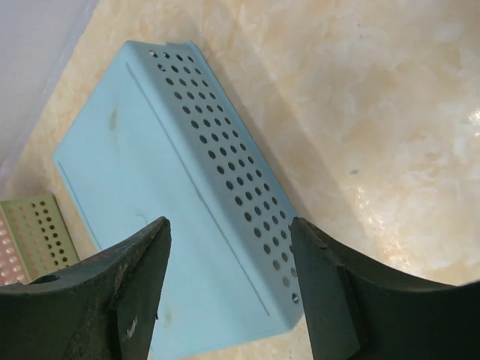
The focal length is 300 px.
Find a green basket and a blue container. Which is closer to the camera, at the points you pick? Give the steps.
Green basket: at (37, 232), depth ≈ 46.8 cm
Blue container: at (157, 145), depth ≈ 24.4 cm
Compare the depths: 24.4 < 46.8
Answer: blue container
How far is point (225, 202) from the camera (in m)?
0.23
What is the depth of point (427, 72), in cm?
20.8
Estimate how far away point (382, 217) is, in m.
0.24
